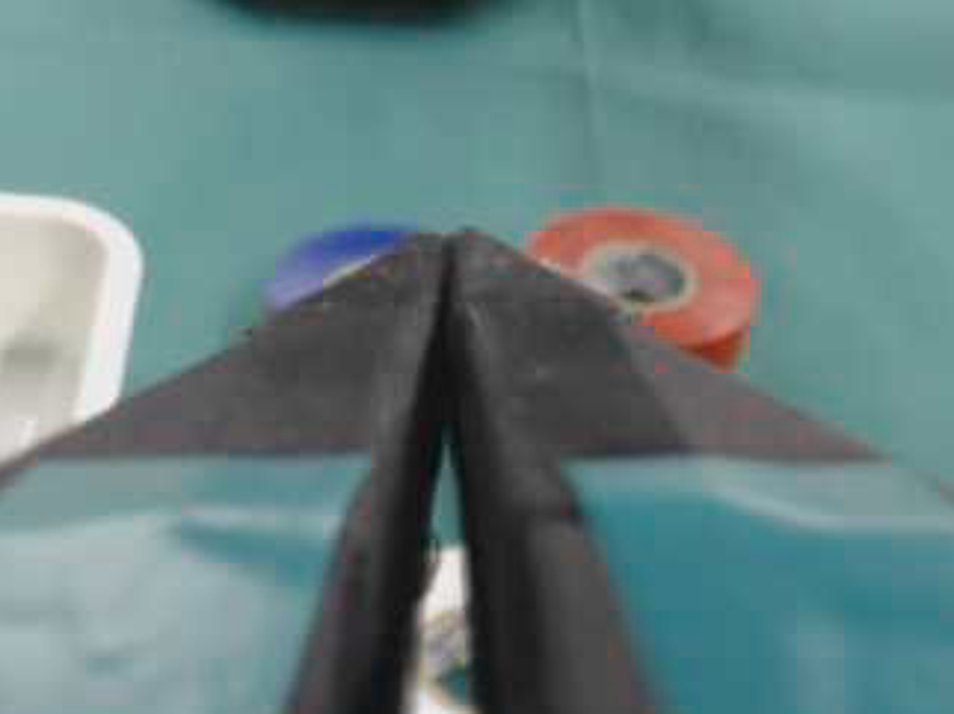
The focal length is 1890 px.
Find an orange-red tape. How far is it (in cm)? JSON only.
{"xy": [644, 274], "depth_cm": 58.0}
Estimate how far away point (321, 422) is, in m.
0.12
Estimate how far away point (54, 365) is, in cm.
55.4
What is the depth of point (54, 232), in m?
0.54
